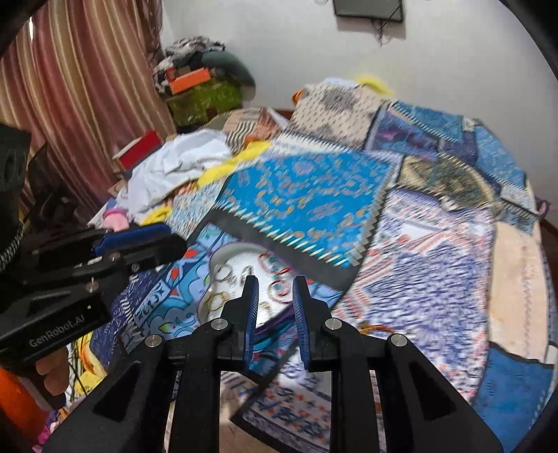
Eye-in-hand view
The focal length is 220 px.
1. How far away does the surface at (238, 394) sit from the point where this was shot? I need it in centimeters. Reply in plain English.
The surface at (238, 394) lies at roughly 12.0 cm from the camera.
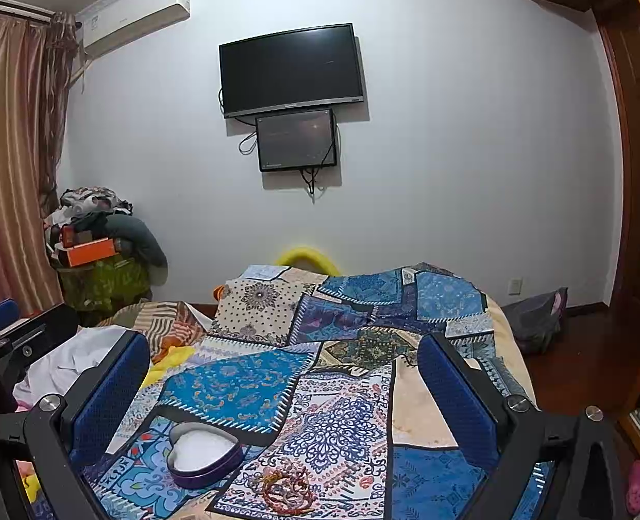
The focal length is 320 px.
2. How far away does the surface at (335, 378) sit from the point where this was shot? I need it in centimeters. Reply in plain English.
The surface at (335, 378) lies at roughly 50.7 cm from the camera.
